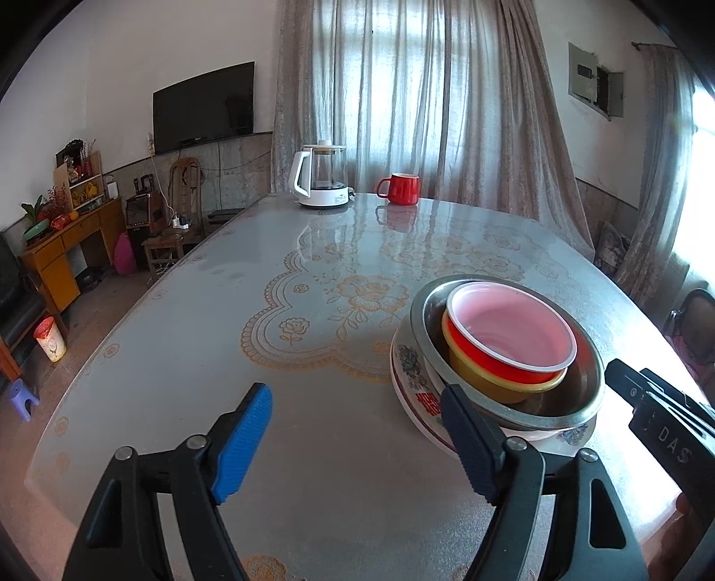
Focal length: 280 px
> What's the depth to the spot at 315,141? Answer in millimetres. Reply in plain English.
From the lens, the spot at 315,141 is about 1593 millimetres away.
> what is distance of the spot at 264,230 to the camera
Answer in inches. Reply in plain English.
The spot at 264,230 appears at a camera distance of 20.6 inches.
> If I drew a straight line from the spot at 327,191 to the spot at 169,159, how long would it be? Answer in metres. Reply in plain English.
Going straight from the spot at 327,191 to the spot at 169,159 covers 2.022 metres.
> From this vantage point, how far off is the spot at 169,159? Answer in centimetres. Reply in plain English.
In this image, the depth of the spot at 169,159 is roughly 161.9 centimetres.
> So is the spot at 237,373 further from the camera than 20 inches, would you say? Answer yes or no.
no
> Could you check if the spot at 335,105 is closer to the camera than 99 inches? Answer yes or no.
yes
